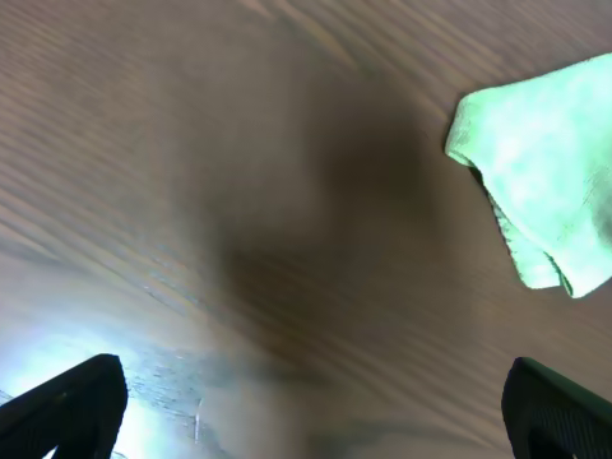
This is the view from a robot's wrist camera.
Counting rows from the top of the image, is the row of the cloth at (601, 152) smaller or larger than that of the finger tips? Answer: The row number is smaller for the cloth at (601, 152).
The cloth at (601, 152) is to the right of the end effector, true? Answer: Yes
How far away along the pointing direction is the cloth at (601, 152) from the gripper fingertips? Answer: 21 centimetres from the fingertips.
